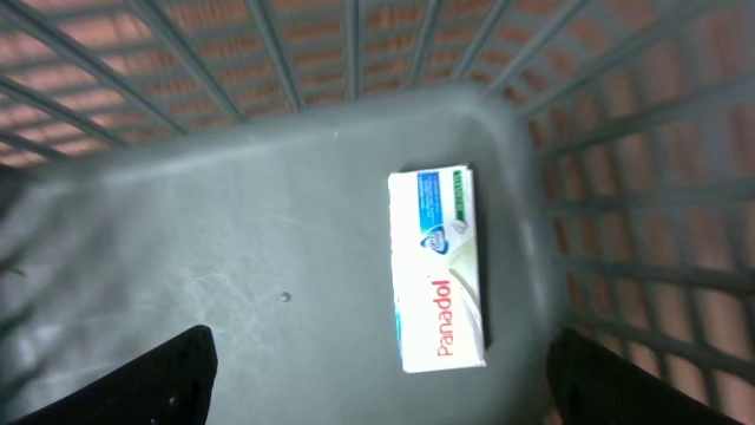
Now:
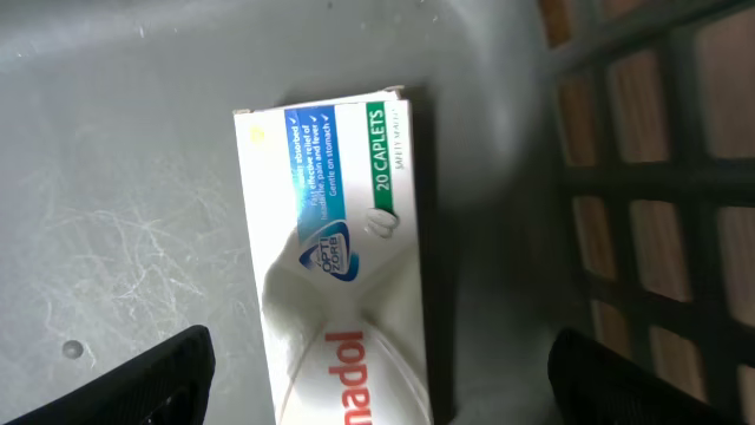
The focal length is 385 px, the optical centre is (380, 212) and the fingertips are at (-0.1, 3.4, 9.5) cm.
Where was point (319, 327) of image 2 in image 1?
[428, 278]
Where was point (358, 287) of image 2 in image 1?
[448, 257]
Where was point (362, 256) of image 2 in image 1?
[450, 242]
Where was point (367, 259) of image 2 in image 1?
[452, 243]
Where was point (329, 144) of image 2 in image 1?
[436, 189]
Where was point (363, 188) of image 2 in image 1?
[451, 210]
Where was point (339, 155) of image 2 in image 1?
[440, 194]
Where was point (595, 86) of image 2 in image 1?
[553, 167]
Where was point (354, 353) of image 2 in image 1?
[445, 291]
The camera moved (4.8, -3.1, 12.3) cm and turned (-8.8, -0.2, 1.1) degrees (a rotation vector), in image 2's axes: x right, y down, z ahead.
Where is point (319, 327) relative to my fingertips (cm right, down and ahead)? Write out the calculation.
In image 1: (428, 278)
Lens distortion: small
Corrected for the turn = (428, 278) rotated by (8.8, 0.2, -1.1) degrees = (429, 217)
Disparity in x = 429 - 319 = 110 px
Pixels from centre = 429 - 380 = 49 px
Depth = (focal length * move right - pixels from centre * move ahead) / disparity = (385 * 4.8 - 49 * 12.3) / 110 = (1848 - 602.7) / 110 = 1245.3 / 110 = 11.3 cm
Right of the camera = (x - centre x) * depth / focal length = (319 - 380) * 11.3 / 385 = -1.8 cm
Down from the camera = (y - centre y) * depth / focal length = (327 - 212) * 11.3 / 385 = 3.4 cm
Offset = (right, down, depth) - fingertips = (-1.8, 3.4, 11.3) - (-0.1, 3.4, 9.5) = (-1.7, 0.0, 1.8) cm
Between the fingers? no
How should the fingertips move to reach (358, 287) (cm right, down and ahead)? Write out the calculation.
In image 1: (448, 257)
Lens distortion: small
Corrected for the turn = (448, 257) rotated by (8.8, 0.2, -1.1) degrees = (449, 196)
Disparity in x = 449 - 358 = 91 px
Pixels from centre = 449 - 380 = 69 px
Depth = (focal length * move right - pixels from centre * move ahead) / disparity = (385 * 4.8 - 69 * 12.3) / 91 = (1848 - 848.7) / 91 = 999.3 / 91 = 11.0 cm
Right of the camera = (x - centre x) * depth / focal length = (358 - 380) * 11.0 / 385 = -0.6 cm
Down from the camera = (y - centre y) * depth / focal length = (287 - 212) * 11.0 / 385 = 2.1 cm
Offset = (right, down, depth) - fingertips = (-0.6, 2.1, 11.0) - (-0.1, 3.4, 9.5) = (-0.5, -1.3, 1.5) cm
Between the fingers? no
